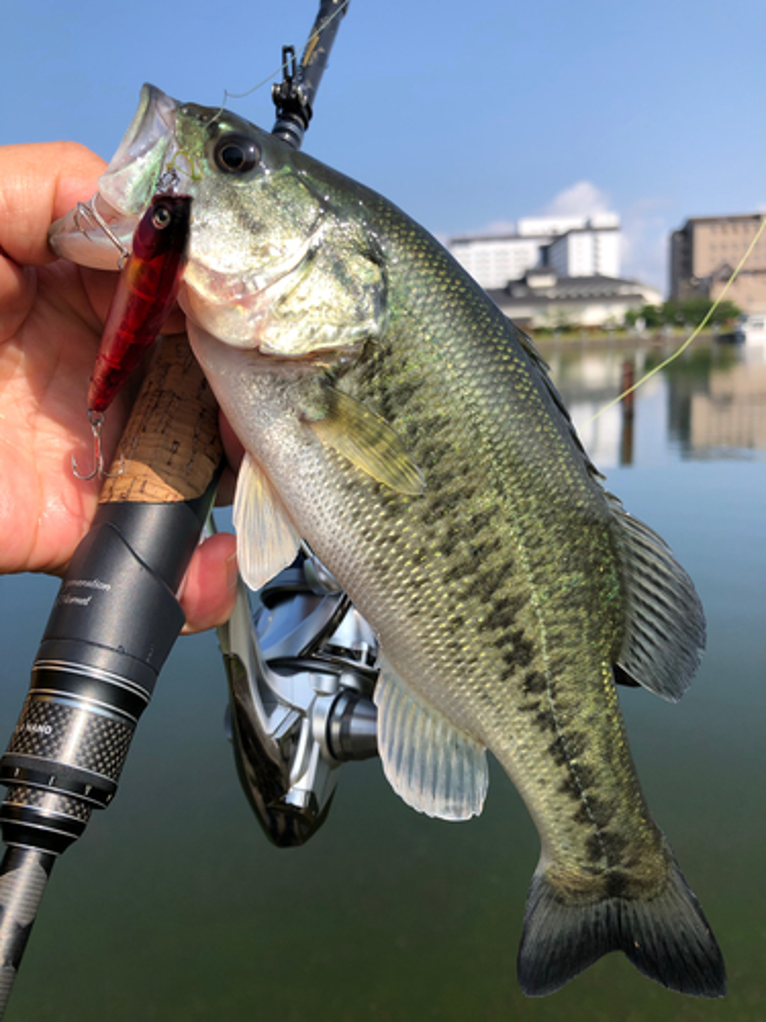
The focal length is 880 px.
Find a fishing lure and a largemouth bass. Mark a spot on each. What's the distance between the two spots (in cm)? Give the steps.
Fishing lure: pixel (139, 305), depth ≈ 19.8 cm
Largemouth bass: pixel (440, 522), depth ≈ 21.5 cm
Gap in the image plane ≈ 8.4 cm
Depth gap = 21.5 - 19.8 = 1.7 cm
Total distance = √(gap in the image plane² + depth gap²) = √(8.4² + 1.7²) = 8.6 cm
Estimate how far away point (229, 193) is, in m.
0.21
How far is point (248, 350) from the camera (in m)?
0.22
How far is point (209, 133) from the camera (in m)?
0.21
